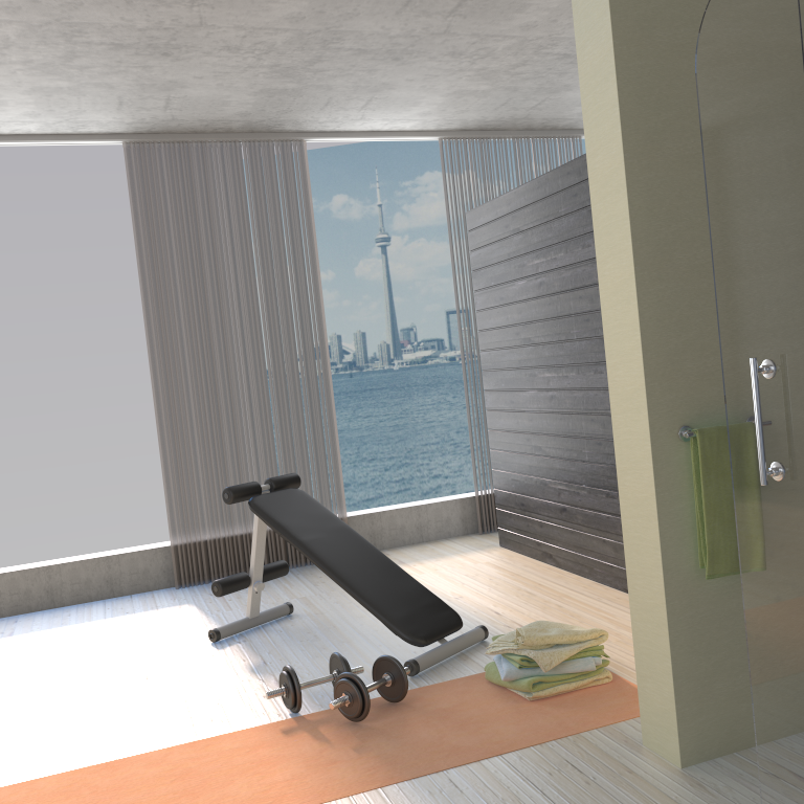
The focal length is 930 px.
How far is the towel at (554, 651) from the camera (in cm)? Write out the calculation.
Edges: (491, 642), (604, 642)
True span ≈ 43.1 cm
Span in the image = 604 - 491 = 113 px
Distance from the camera = focal length · true span / span in the image = 930 · 43.1 / 113 = 354.7 cm
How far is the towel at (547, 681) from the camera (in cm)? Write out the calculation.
Edges: (485, 677), (603, 673)
True span ≈ 44.2 cm
Span in the image = √((603 - 485)² + (677 - 673)²) = 118 px
Distance from the camera = focal length · true span / span in the image = 930 · 44.2 / 118 = 348.4 cm
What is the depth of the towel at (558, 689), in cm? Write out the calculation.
Edges: (523, 697), (612, 673)
True span ≈ 34.4 cm
Span in the image = √((612 - 523)² + (697 - 673)²) = 92 px
Distance from the camera = focal length · true span / span in the image = 930 · 34.4 / 92 = 347.7 cm
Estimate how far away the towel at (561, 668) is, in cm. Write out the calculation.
Edges: (494, 661), (601, 664)
True span ≈ 40.5 cm
Span in the image = √((601 - 494)² + (664 - 661)²) = 107 px
Distance from the camera = focal length · true span / span in the image = 930 · 40.5 / 107 = 352.0 cm
